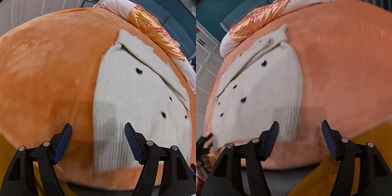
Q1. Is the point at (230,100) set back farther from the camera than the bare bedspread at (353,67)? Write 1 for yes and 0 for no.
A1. 1

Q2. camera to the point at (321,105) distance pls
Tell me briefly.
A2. It's 14.8 centimetres away.

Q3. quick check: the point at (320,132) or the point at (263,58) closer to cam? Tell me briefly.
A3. The point at (320,132), it seems.

